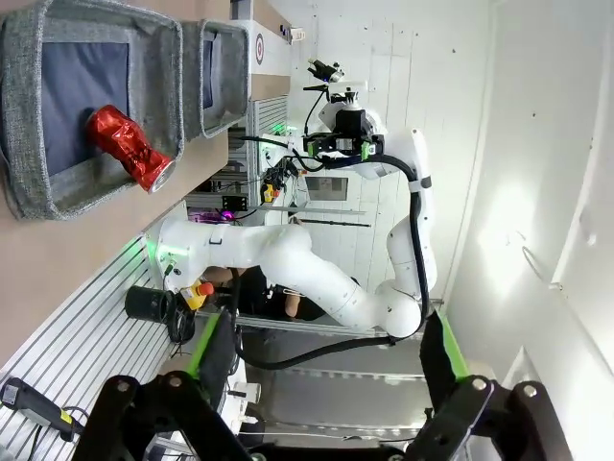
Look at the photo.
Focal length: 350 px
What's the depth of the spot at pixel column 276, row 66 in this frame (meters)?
Roughly 2.146 meters

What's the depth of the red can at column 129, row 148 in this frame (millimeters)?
Roughly 368 millimeters

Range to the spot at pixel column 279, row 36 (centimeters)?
Roughly 214.4 centimeters

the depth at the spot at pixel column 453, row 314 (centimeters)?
Roughly 401.0 centimeters

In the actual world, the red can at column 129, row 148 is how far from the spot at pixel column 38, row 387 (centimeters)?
Roughly 44.3 centimeters

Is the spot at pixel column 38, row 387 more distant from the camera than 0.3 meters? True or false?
True

